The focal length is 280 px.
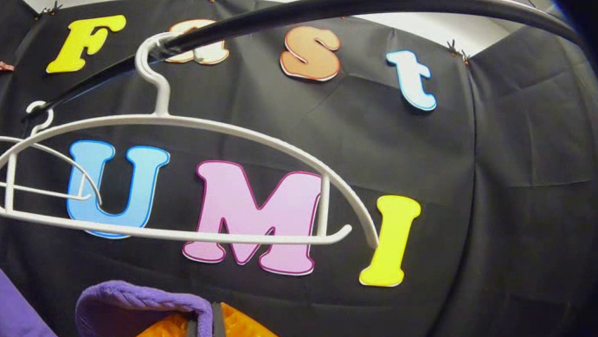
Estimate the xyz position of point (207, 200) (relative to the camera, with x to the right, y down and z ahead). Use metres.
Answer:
(-0.230, 0.093, 0.668)

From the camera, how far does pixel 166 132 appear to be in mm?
684

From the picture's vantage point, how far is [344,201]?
765 mm

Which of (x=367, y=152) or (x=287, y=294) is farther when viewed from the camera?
(x=367, y=152)

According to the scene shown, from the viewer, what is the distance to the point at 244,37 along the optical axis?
0.809 meters

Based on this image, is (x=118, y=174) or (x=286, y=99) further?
(x=286, y=99)

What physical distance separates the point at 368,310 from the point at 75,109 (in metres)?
1.140

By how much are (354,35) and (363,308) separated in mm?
1011

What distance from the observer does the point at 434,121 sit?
35.96 inches

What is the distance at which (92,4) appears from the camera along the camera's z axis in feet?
2.400

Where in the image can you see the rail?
(361, 7)

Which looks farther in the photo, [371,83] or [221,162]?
[371,83]

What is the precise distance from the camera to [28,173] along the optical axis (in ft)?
1.861

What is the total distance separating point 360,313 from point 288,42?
3.162 feet

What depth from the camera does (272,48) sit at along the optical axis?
819mm

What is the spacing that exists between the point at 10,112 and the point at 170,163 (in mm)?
690

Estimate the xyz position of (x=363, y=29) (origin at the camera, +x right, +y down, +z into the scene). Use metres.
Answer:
(0.292, -0.591, 0.939)

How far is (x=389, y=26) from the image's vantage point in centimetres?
99.3
